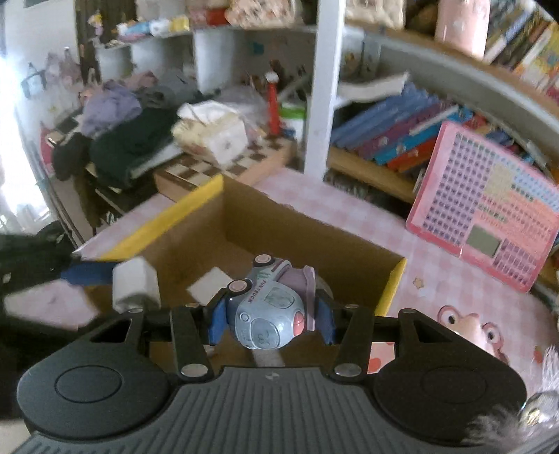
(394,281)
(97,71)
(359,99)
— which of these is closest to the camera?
(394,281)

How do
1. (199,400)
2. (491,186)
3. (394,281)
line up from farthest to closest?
(491,186), (394,281), (199,400)

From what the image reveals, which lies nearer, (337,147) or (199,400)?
(199,400)

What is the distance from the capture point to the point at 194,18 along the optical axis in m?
0.53

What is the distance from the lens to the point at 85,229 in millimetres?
1033

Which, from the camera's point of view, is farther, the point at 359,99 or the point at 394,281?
the point at 359,99

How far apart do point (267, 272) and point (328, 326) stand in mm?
52

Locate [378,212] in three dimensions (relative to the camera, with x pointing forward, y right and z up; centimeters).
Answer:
(46.6, 20.5, 3.8)

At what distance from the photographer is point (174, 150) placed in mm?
511

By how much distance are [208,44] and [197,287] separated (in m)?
0.68

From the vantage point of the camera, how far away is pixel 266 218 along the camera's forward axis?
311 millimetres

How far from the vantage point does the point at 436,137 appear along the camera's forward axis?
0.40 metres

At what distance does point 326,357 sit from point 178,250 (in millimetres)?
216

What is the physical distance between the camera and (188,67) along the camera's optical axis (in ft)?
2.38

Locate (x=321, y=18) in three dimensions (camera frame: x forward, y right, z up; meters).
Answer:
(0.320, 0.085, 0.355)

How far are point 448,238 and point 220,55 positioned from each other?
767mm

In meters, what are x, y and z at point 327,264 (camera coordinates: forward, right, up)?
(0.290, 0.065, -0.036)

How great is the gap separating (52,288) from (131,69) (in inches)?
48.70

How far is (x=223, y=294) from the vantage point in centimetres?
12.8

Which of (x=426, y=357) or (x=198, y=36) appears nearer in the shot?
(x=426, y=357)

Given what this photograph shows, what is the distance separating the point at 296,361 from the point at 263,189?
328mm

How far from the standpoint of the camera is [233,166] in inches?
18.30

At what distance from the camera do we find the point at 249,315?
11.9 centimetres
